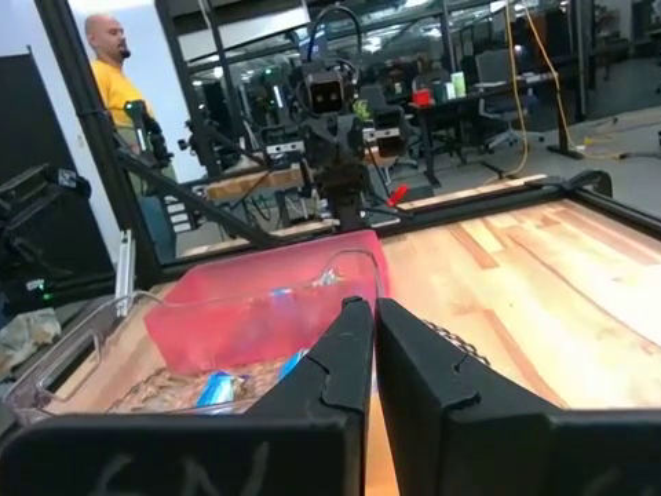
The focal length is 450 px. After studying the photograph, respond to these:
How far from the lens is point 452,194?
89.4cm

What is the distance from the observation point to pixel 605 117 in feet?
15.135

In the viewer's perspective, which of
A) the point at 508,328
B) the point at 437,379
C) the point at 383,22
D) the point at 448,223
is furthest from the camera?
the point at 383,22

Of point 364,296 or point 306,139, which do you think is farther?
point 306,139

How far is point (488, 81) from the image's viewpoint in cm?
408.3

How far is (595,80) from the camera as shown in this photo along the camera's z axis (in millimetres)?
4419

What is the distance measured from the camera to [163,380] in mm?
473

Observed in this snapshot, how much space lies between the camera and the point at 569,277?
495mm

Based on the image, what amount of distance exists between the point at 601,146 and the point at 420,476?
4920 mm

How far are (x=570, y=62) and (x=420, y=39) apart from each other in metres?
1.503

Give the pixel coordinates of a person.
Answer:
[113,61]

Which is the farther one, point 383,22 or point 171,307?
point 383,22

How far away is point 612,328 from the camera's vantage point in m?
0.392

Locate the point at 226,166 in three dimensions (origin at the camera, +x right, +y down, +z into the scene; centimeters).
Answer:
(-47.2, -37.3, 204.3)

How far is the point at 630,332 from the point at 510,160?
4.435 metres

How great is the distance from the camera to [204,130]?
192.0cm

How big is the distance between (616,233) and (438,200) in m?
0.365

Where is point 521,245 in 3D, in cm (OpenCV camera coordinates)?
(25.8, -0.3, 60.0)
